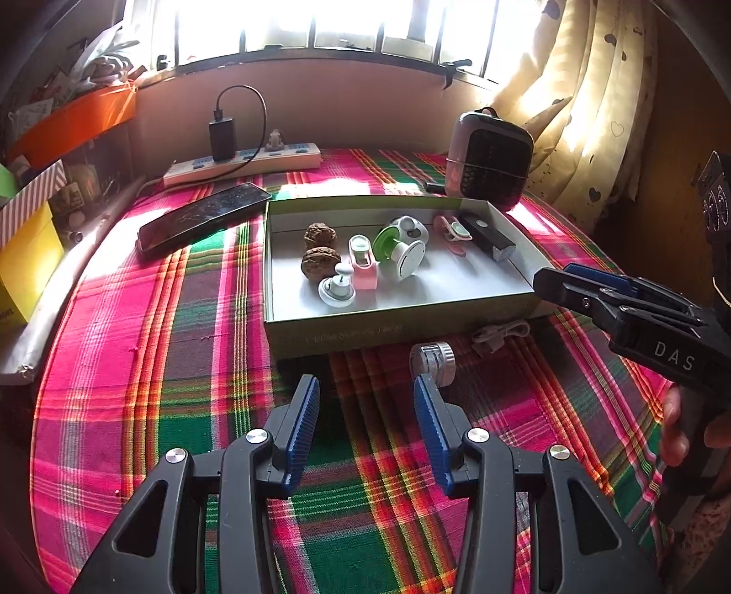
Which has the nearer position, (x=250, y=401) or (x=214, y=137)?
(x=250, y=401)

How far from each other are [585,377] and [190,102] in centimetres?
72.0

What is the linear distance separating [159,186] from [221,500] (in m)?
0.49

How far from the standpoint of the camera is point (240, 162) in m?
0.35

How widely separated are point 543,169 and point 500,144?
21.62 inches

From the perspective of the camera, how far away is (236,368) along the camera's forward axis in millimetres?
158

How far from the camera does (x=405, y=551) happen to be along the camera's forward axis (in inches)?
3.85

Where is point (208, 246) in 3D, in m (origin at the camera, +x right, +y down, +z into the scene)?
(-0.151, -0.062, 0.237)

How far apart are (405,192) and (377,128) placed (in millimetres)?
290

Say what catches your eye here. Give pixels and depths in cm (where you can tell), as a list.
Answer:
- charger (223,139): 32.9 cm
- phone (205,214): 25.7 cm
- clear round cap (433,361)
- white cable (500,331)
- white knob (338,287): 18.4 cm
- shallow green-edged box (457,311): 17.1 cm

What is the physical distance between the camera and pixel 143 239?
223 millimetres

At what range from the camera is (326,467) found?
0.415 ft

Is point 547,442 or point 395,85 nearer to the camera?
point 547,442

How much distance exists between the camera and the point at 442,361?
14.8 cm

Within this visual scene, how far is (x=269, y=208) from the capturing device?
0.761 ft

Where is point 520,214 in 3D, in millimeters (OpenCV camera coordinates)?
(241, -149, 374)

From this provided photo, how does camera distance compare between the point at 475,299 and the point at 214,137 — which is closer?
the point at 475,299

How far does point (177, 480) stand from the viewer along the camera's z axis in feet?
0.17
